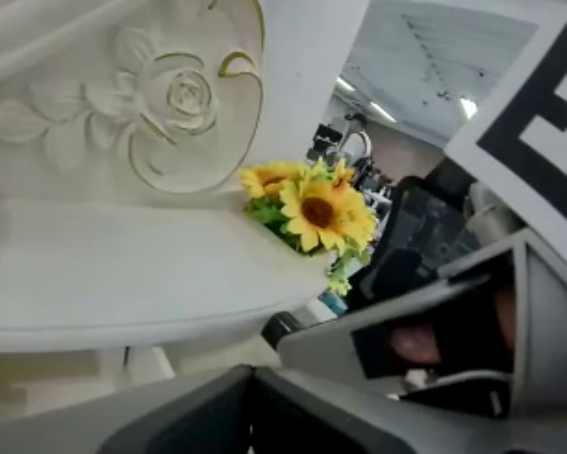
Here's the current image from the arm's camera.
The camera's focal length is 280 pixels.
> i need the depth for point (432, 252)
111.3 cm
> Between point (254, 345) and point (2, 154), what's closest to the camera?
point (2, 154)
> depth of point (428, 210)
112.7 cm
